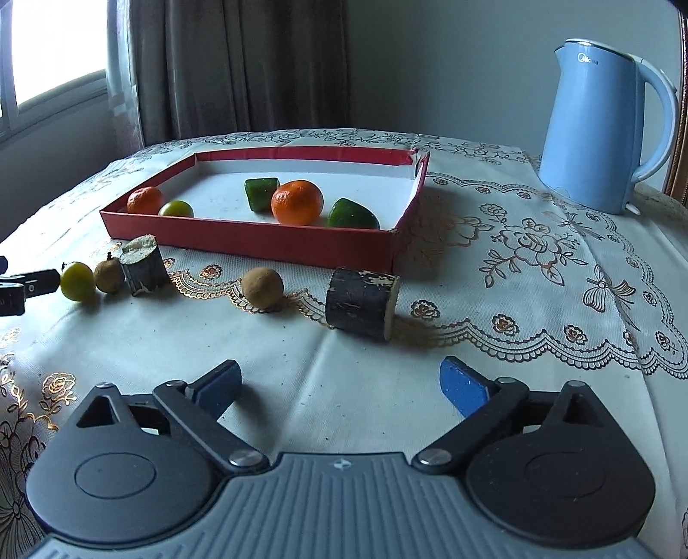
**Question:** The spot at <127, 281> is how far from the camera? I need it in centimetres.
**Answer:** About 20.9 cm from the camera.

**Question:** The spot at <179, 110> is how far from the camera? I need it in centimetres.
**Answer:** About 71.9 cm from the camera.

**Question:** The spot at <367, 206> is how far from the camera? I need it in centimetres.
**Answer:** About 30.1 cm from the camera.

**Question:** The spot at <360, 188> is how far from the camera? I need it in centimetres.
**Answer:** About 33.3 cm from the camera.

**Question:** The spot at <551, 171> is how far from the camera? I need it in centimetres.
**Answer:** About 36.0 cm from the camera.

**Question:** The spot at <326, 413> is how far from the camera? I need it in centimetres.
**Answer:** About 14.1 cm from the camera.

